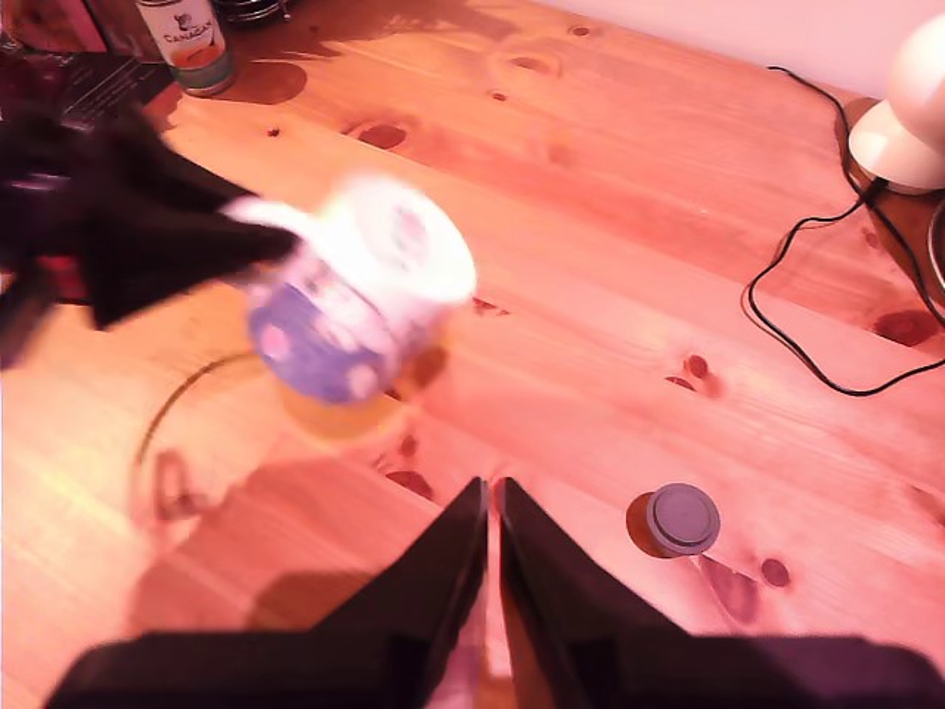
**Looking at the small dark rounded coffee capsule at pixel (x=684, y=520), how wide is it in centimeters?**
3.5cm

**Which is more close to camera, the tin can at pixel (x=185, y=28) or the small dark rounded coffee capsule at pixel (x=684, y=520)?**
the small dark rounded coffee capsule

